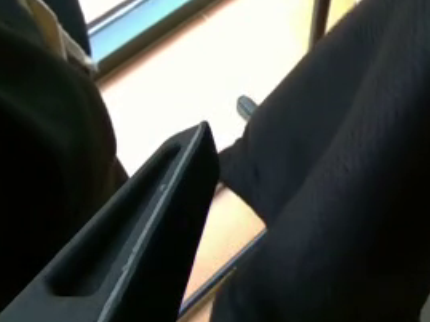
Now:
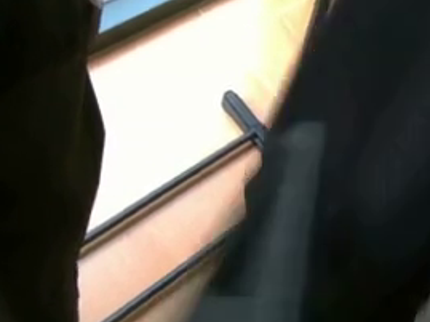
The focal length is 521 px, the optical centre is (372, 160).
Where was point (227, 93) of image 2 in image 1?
[241, 98]
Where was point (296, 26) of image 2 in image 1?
[302, 19]
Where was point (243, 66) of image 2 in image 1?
[254, 67]
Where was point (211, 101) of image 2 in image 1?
[227, 107]
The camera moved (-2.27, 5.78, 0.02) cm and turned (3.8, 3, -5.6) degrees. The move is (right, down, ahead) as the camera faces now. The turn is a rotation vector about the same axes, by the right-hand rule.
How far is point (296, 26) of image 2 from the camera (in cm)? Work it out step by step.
In image 1: (302, 19)
Lens distortion: small
Corrected for the turn = (302, 19) rotated by (-3.8, -3, 5.6) degrees = (288, 47)
Shift in y = 47 - 26 = 21 px
Pixels from centre = 47 - 160 = -113 px
Depth = (focal length × move down - pixels from centre × move ahead) / shift = (521 × 5.78 - (-113) × 0.02) / 21 = (3011.38 - (-2.26)) / 21 = 3013.64 / 21 = 143.5 cm
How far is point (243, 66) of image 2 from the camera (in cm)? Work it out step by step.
In image 1: (254, 67)
Lens distortion: small
Corrected for the turn = (254, 67) rotated by (-3.8, -3, 5.6) degrees = (234, 89)
Shift in y = 89 - 66 = 23 px
Pixels from centre = 89 - 160 = -71 px
Depth = (focal length × move down - pixels from centre × move ahead) / shift = (521 × 5.78 - (-71) × 0.02) / 23 = (3011.38 - (-1.42)) / 23 = 3012.8 / 23 = 131.0 cm
